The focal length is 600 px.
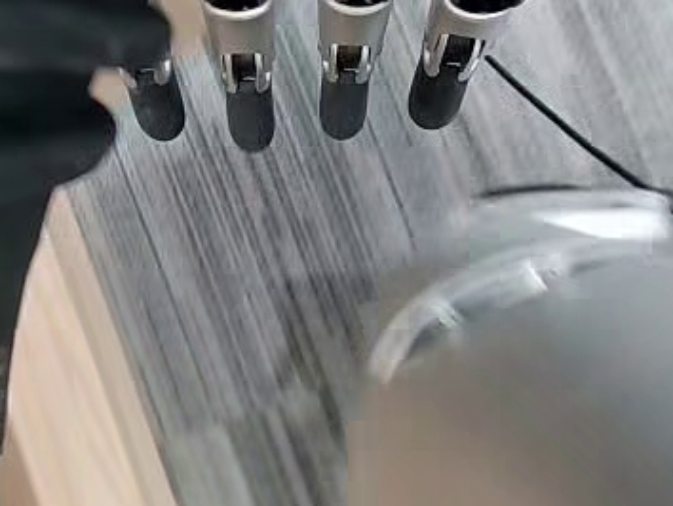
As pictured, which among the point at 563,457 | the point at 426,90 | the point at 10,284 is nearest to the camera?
the point at 10,284

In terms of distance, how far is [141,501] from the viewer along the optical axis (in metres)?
0.571

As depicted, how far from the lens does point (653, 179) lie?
0.628 meters

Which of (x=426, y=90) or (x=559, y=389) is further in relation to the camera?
(x=426, y=90)

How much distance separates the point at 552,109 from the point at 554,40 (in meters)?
0.066

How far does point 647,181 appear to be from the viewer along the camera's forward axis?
0.629 meters

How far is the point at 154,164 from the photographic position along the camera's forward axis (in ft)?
2.074

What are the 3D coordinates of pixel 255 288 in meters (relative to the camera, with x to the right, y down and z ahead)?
(-0.086, 0.038, 0.630)

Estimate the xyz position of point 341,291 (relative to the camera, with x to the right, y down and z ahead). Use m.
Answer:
(0.003, 0.041, 0.629)

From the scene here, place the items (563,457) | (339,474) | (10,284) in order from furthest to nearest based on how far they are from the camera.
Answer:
(339,474) > (563,457) > (10,284)

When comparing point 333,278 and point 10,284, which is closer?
point 10,284

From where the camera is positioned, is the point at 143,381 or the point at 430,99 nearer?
the point at 430,99

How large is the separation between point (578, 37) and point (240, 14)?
56.9 cm

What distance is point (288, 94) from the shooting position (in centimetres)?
63.1

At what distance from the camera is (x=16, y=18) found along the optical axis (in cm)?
4.4

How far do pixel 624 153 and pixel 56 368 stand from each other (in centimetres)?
59.5

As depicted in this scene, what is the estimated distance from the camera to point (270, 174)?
2.069 ft

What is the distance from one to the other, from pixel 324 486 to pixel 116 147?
42.6 centimetres

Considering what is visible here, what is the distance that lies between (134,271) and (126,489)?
22.8 cm

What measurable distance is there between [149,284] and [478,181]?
14.03 inches

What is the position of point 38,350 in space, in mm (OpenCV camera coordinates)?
(-306, 102, 573)

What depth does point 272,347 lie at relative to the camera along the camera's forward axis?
0.629 metres

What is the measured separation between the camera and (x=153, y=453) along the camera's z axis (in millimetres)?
612
